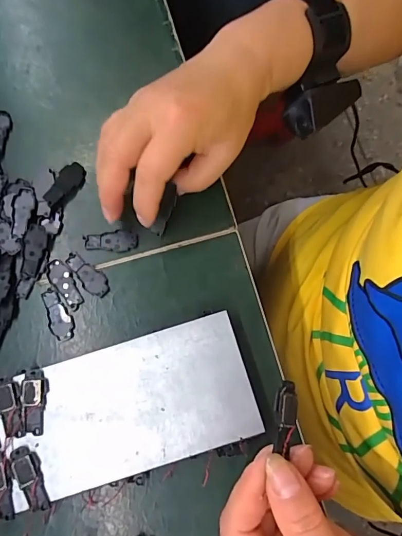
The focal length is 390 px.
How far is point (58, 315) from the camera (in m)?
0.276
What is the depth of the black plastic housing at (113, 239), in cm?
29.0
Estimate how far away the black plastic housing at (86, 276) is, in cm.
28.4
